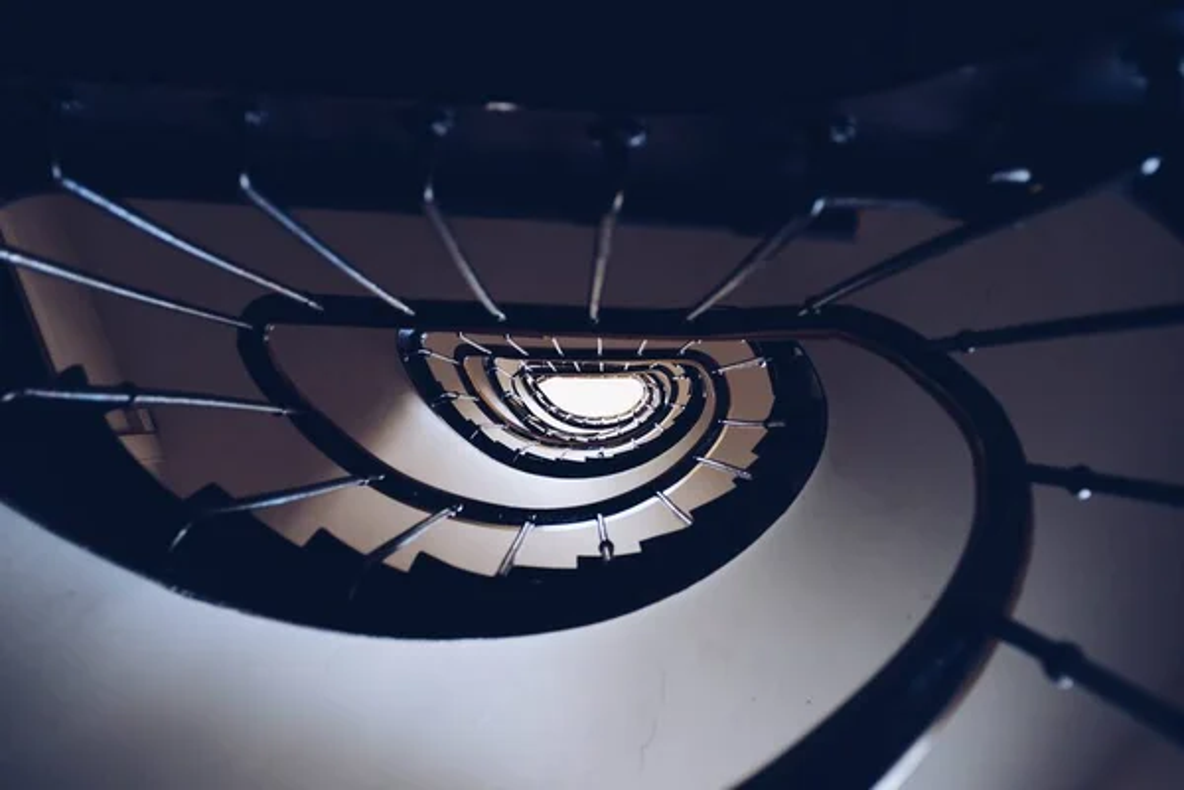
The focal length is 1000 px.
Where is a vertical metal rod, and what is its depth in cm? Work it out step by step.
Pixel: (960, 239)
Edges: (802, 311), (1137, 168)
Size in pixels = √((1137 − 802)² + (311 − 168)²) = 364 px
Physical size ≈ 50.0 cm
Distance = focal length × physical size ÷ size in pixels = 1000 × 50.0 ÷ 364 = 137.4 cm
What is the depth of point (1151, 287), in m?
1.509
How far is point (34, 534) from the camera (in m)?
1.461
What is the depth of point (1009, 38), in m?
1.278
